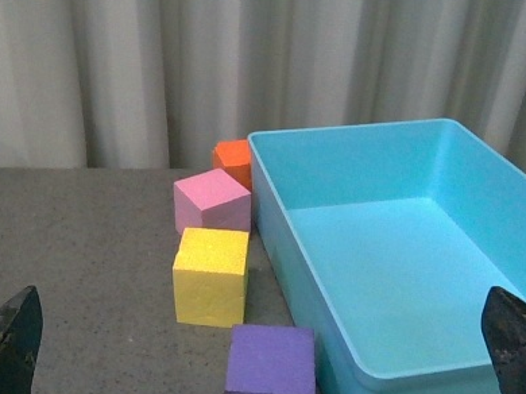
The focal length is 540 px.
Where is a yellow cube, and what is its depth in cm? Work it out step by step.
Location: (211, 265)
Endpoints: (206, 324), (213, 230)
Size in the image = √((213 − 206)² + (324 − 230)²) = 94 px
True size ≈ 7.9 cm
Distance from the camera = focal length × true size / size in the image = 540 × 7.9 / 94 = 45.4 cm
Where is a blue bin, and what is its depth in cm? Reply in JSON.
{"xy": [390, 224], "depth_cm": 58.2}
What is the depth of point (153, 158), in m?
0.702
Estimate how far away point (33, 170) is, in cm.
69.8
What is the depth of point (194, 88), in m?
0.694
